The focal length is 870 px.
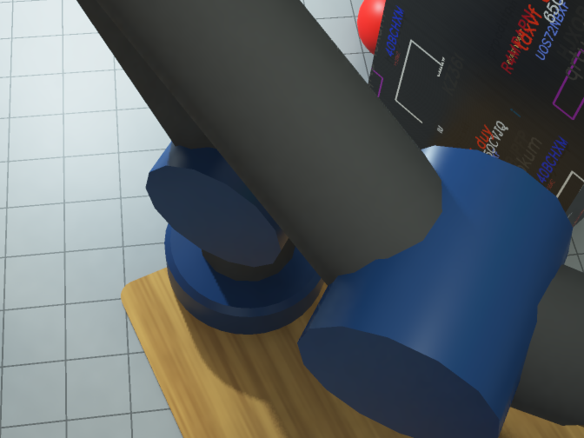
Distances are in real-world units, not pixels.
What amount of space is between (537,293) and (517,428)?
241 mm

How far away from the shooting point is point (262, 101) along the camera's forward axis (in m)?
0.313

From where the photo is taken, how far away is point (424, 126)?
1.966 feet

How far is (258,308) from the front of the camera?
0.529 m

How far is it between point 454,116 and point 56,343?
293mm

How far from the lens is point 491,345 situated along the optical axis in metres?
0.300

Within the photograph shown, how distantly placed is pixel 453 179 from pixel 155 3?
0.419 ft

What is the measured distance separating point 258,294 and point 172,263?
0.058 m

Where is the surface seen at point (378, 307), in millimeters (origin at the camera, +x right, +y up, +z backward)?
(30, -31, -302)

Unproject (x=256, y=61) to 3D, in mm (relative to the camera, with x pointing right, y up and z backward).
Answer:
(-13, 57, -313)

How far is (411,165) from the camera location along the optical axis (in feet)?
1.058

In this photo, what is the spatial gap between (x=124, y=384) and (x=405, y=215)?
285 millimetres

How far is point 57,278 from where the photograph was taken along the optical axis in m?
0.571

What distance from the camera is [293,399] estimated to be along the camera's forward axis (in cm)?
53.7

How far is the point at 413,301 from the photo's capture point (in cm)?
29.9

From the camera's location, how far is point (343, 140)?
0.314 meters

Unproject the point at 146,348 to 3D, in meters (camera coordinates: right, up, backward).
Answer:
(-0.092, -0.082, -0.548)
